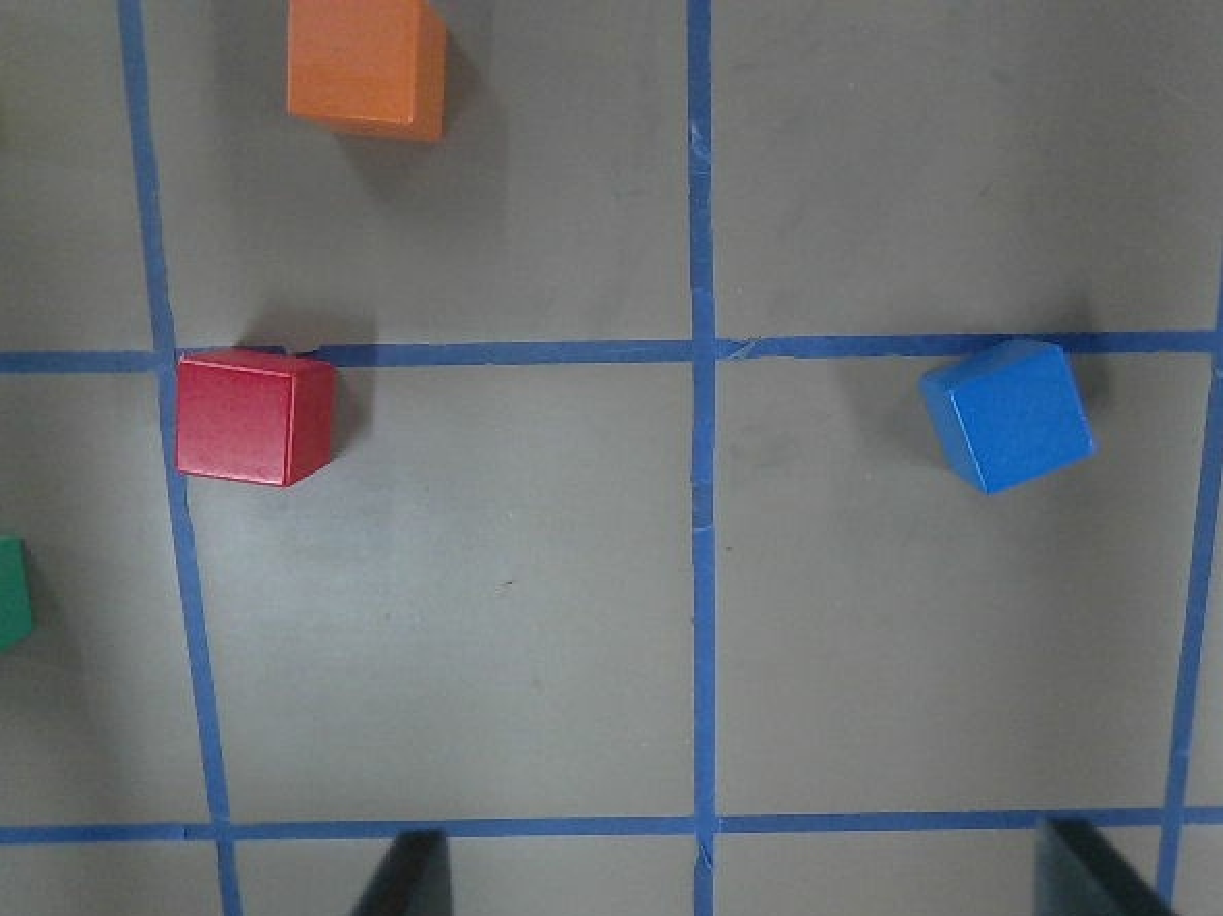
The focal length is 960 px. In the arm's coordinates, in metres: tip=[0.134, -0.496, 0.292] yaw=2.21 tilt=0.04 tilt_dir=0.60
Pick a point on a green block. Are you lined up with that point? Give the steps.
Green block: at (13, 595)
Spot straight below the gripper: (693, 525)
Gap right in the image ≈ -0.321 m
Gap up in the image ≈ -0.026 m
Image right, in the arm's axes = (cos(yaw), sin(yaw)) = (cos(2.21), sin(2.21)) = (-0.597, 0.803)
Image up, in the arm's axes = (-sin(yaw), cos(yaw)) = (-0.803, -0.597)
Move = gap right * image right + gap up * image up = -0.321 * (-0.597, 0.803) + (-0.026) * (-0.803, -0.597) = (0.213, -0.242) m
Goal = tip + move = (0.134, -0.496) + (0.213, -0.242) = (0.347, -0.738) m
Length of the move = sqrt(0.213^2 + (-0.242)^2) = 0.322 m
Lined up (within 0.02 m)? 0.322 >= 0.02, so no
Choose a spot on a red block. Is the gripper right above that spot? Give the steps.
Red block: at (253, 409)
Spot straight below the gripper: (693, 525)
Gap right in the image ≈ -0.181 m
Gap up in the image ≈ 0.062 m
Image right, in the arm's axes = (cos(yaw), sin(yaw)) = (cos(2.21), sin(2.21)) = (-0.597, 0.803)
Image up, in the arm's axes = (-sin(yaw), cos(yaw)) = (-0.803, -0.597)
Move = gap right * image right + gap up * image up = -0.181 * (-0.597, 0.803) + 0.062 * (-0.803, -0.597) = (0.058, -0.182) m
Goal = tip + move = (0.134, -0.496) + (0.058, -0.182) = (0.192, -0.678) m
Length of the move = sqrt(0.058^2 + (-0.182)^2) = 0.191 m
Lined up (within 0.02 m)? 0.191 >= 0.02, so no
